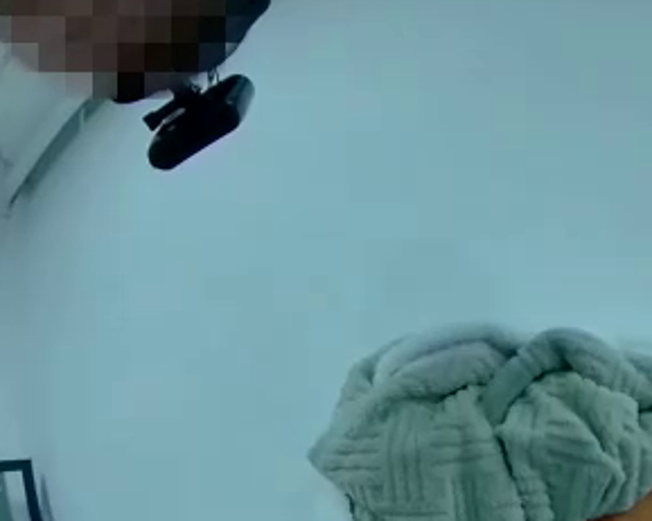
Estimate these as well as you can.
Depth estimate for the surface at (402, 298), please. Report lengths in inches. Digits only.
25.2
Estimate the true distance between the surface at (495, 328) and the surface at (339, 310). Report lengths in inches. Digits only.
14.0
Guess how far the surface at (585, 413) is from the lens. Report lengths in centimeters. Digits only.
23.3
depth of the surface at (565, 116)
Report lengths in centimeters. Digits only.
63.7
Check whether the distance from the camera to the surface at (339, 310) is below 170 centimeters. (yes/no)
Yes.
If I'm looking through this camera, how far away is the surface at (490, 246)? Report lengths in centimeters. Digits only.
59.8
